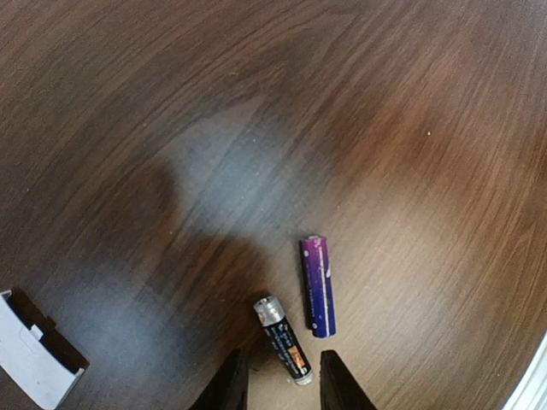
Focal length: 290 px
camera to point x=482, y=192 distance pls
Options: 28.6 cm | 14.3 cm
14.3 cm
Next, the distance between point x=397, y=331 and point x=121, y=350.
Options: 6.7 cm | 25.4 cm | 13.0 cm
13.0 cm
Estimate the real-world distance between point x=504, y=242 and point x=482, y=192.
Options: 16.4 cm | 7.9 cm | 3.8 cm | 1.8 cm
3.8 cm
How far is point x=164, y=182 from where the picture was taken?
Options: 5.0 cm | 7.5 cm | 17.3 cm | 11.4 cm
11.4 cm
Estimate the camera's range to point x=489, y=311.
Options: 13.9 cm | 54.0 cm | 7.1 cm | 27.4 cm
13.9 cm
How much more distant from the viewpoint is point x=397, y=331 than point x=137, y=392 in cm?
2.3 cm
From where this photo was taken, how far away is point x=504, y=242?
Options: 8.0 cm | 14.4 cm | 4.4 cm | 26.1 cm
14.4 cm
